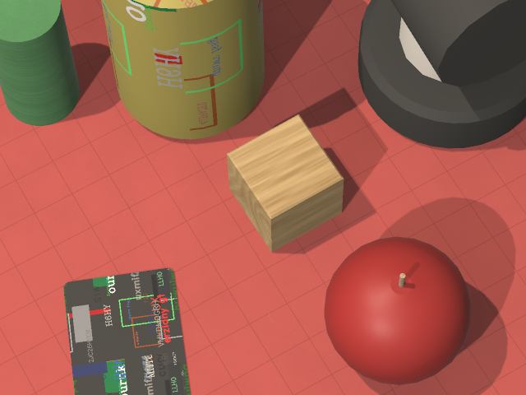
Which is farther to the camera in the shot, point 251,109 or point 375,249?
point 251,109

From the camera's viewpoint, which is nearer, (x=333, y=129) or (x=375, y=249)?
(x=375, y=249)

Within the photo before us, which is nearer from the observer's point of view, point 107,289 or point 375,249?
point 375,249

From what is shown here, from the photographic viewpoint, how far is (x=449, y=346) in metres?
0.810

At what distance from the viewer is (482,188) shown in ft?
2.928

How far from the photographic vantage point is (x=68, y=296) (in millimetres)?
870

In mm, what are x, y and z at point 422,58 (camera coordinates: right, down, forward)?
(77, -67, 869)

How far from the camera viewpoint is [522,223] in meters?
0.884

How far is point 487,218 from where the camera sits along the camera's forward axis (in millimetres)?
885

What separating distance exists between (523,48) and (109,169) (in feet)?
0.704

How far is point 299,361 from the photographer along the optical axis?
85.5 centimetres

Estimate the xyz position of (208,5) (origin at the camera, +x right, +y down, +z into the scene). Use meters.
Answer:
(-0.024, -0.084, 0.790)

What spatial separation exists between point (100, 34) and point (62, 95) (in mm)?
55

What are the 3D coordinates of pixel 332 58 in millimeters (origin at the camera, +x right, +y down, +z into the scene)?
(36, -72, 925)

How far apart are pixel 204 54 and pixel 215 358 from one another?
145 millimetres

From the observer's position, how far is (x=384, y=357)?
2.641ft

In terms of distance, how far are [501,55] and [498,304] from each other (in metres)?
0.121

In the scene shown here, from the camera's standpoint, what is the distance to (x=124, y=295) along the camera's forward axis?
870mm

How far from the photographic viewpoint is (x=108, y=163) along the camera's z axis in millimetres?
901

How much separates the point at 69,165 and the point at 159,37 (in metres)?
0.118

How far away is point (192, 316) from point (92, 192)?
0.084 meters
